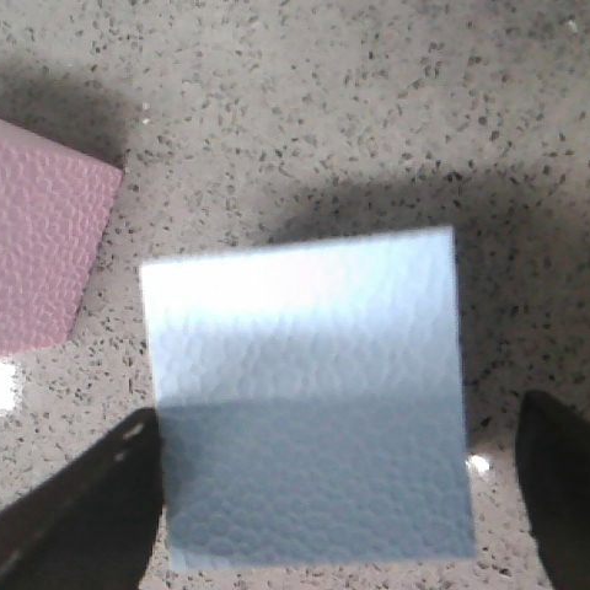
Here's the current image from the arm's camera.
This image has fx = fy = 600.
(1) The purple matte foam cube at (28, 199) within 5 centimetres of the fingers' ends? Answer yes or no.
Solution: No.
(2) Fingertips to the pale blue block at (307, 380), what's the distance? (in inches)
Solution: About 0.7 inches.
